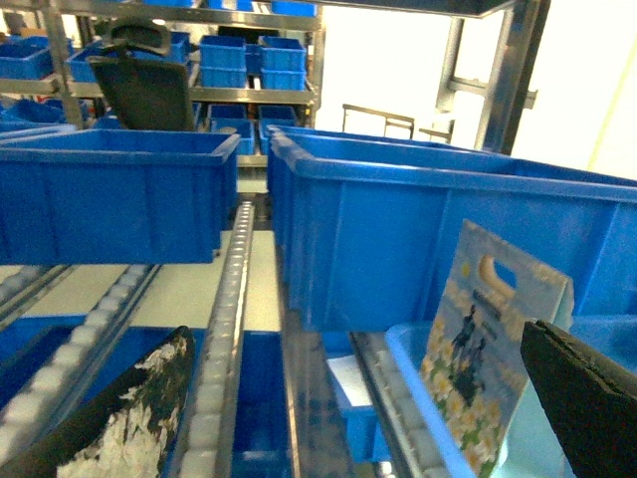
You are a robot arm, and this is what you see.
point (602, 257) camera distance: 428 millimeters
deeper object, point (30, 428) vs point (36, 282): Point (36, 282)
depth of point (215, 463): 288 millimeters
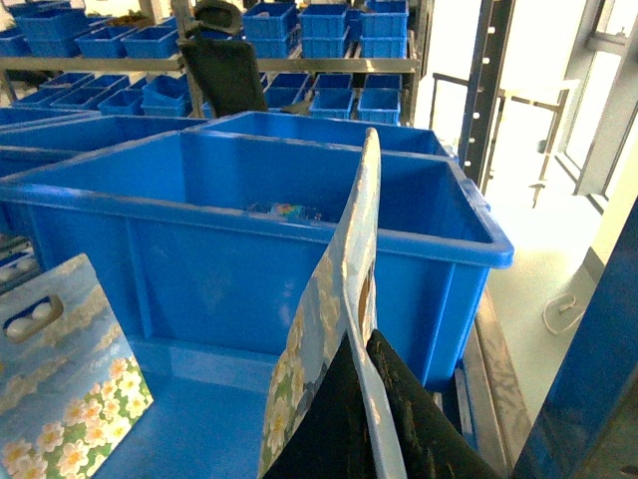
point (224, 437) camera distance: 350 millimeters
deeper object, point (222, 307) vs point (536, 446): Point (222, 307)
depth of point (181, 334): 416 millimeters
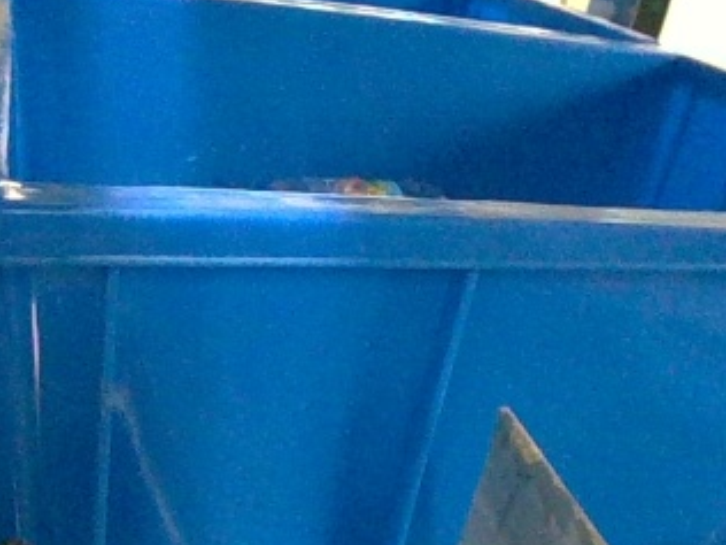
point (168, 26) camera distance: 549 millimeters
deeper object, point (504, 513) vs point (194, 507): Point (194, 507)
depth of point (598, 380): 305 millimeters
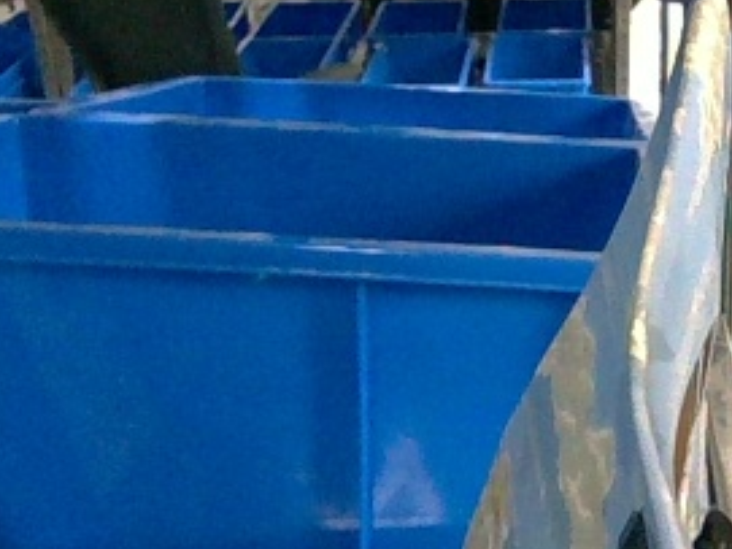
point (409, 320) camera distance: 463 millimeters
deeper object, point (447, 325) vs point (103, 136): Point (103, 136)
depth of point (338, 417): 482 millimeters
